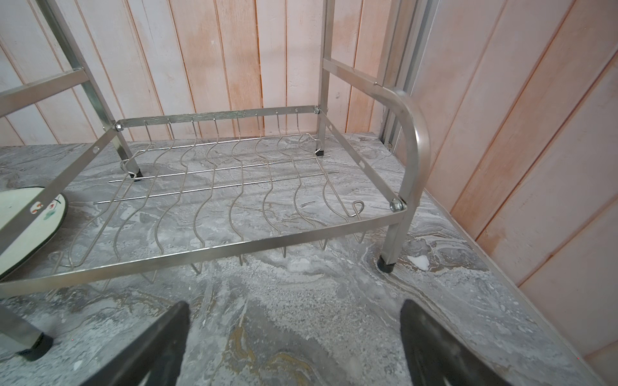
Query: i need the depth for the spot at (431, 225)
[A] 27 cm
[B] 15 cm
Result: [A] 27 cm
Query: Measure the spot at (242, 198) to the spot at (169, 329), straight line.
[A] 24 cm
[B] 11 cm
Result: [A] 24 cm
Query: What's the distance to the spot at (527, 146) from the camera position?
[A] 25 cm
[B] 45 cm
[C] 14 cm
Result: [A] 25 cm
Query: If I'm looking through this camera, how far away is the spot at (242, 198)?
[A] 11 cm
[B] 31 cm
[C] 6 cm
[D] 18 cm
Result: [B] 31 cm
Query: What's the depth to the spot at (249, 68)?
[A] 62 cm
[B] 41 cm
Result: [B] 41 cm
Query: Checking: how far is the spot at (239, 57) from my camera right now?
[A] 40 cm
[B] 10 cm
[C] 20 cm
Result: [A] 40 cm
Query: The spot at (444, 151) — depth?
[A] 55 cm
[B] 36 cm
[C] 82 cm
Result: [B] 36 cm
